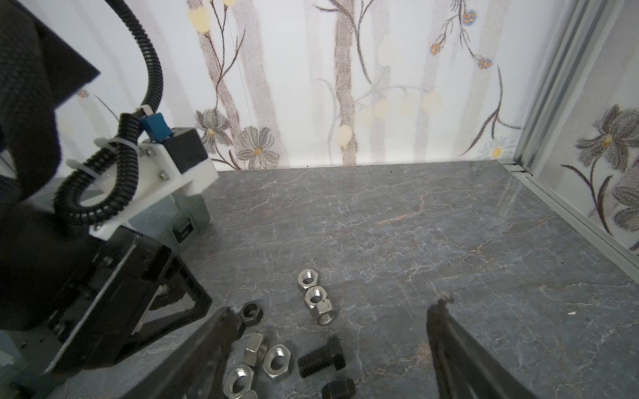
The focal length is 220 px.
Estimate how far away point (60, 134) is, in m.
0.519
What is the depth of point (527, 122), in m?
0.475
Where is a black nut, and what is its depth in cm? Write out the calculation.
Position in the image: (251, 312)
Opposite edges: (245, 303), (258, 323)
Size in pixels = sqrt((258 - 245)^2 + (323 - 303)^2) = 24 px
Real size ≈ 2.6 cm
Depth = focal length * real size / size in pixels = 220 * 2.6 / 24 = 23.8 cm
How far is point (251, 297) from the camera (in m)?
0.273
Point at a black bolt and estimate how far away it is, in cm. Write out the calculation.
Position in the image: (327, 355)
Opposite edges: (297, 364), (341, 350)
Size in pixels = sqrt((341 - 297)^2 + (364 - 350)^2) = 46 px
Real size ≈ 4.2 cm
Depth = focal length * real size / size in pixels = 220 * 4.2 / 46 = 20.1 cm
